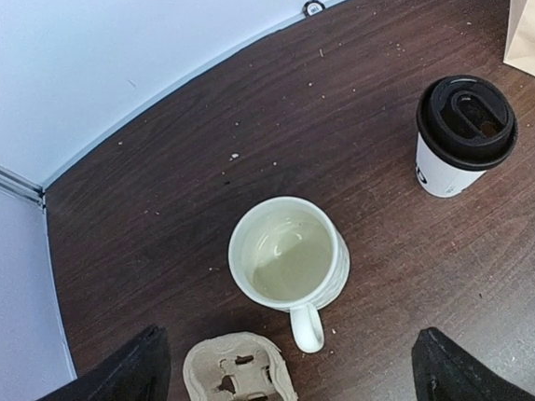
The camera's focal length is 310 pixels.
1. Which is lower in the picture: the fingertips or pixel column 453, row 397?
Pixel column 453, row 397.
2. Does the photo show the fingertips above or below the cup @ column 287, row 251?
Below.
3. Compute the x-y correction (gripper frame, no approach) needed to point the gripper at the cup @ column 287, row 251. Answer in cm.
0.5 cm to the left, then 10.6 cm down.
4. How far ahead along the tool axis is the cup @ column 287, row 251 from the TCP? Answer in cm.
20.1 cm.
